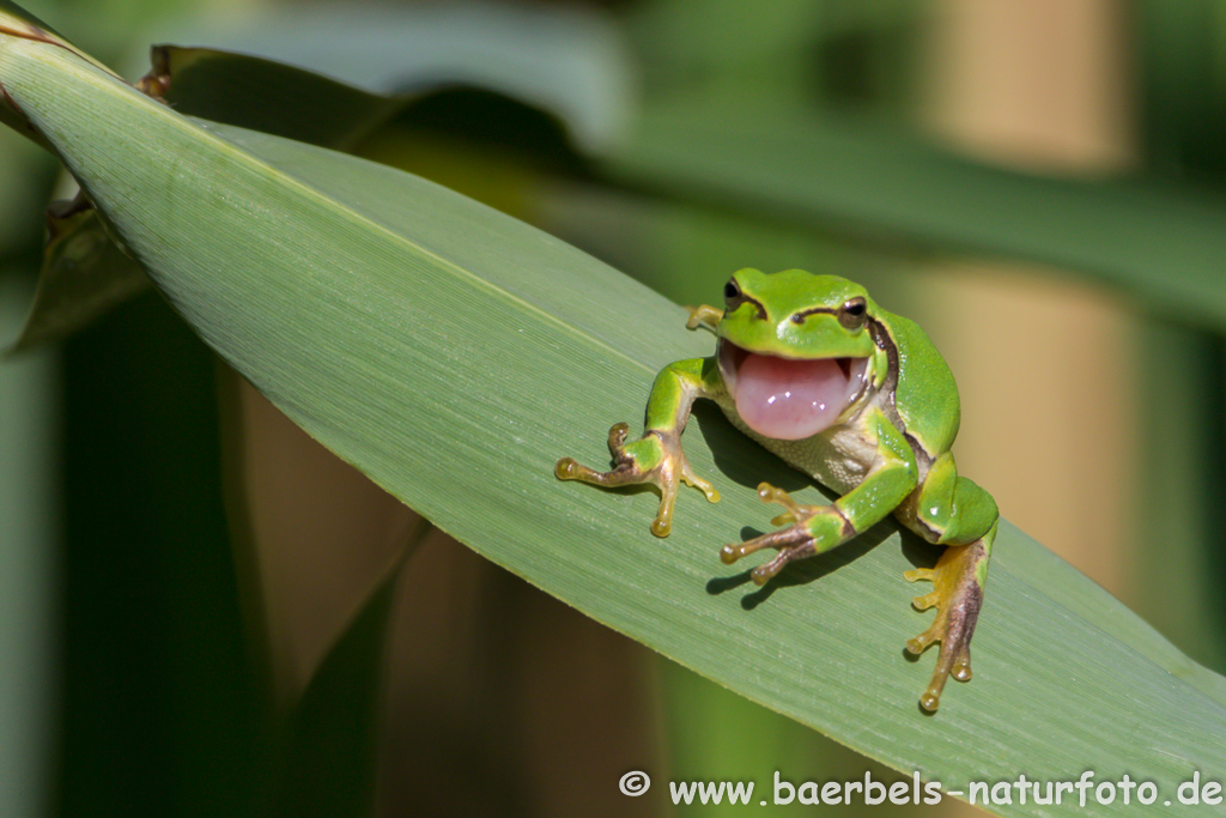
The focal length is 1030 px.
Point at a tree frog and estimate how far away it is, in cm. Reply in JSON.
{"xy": [830, 435], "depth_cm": 9.4}
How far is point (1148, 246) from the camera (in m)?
0.127
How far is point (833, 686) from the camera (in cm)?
7.3
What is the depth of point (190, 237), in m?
0.069
